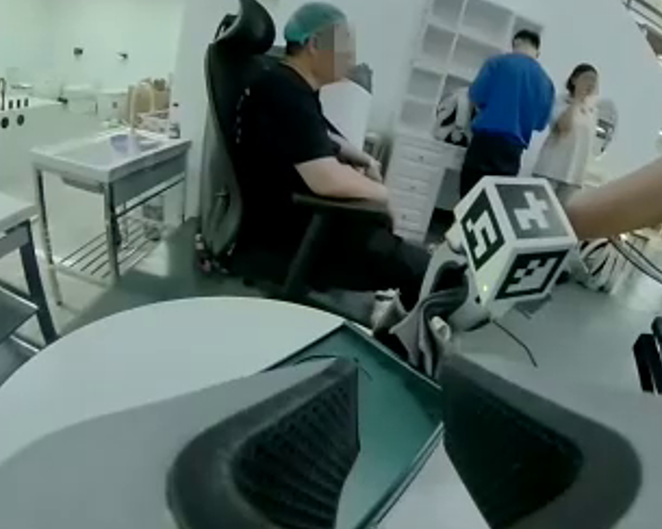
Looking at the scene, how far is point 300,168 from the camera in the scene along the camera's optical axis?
2.659 ft

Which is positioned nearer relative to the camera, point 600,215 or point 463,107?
point 600,215

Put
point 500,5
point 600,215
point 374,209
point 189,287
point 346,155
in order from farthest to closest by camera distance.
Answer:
point 500,5, point 189,287, point 346,155, point 374,209, point 600,215

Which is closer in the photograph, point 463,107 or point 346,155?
point 346,155

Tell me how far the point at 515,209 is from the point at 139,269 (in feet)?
5.58

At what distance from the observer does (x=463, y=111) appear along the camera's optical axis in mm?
1891

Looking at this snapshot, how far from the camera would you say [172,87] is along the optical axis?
5.300 feet

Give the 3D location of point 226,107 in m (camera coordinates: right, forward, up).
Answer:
(-0.293, 0.816, 0.407)

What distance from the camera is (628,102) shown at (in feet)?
6.85

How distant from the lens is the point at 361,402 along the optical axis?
27.8cm

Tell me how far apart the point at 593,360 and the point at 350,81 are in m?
1.98

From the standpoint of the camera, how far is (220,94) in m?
0.78

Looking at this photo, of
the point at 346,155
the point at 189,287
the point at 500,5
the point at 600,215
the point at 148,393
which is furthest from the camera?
the point at 500,5

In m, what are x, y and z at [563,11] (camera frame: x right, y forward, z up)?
(1.915, 1.791, 2.110)

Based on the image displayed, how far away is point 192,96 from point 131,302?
1.10 m

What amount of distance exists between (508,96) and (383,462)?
1.99m

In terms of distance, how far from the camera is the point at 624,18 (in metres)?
1.70

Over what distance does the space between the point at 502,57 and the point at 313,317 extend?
195.9 cm

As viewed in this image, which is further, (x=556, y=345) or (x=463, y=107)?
(x=463, y=107)

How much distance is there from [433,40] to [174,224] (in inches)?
86.60

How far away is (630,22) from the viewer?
170.4cm

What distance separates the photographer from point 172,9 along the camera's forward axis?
4.01 meters

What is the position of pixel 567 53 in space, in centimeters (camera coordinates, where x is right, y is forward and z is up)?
(199.6, 195.4, 177.9)
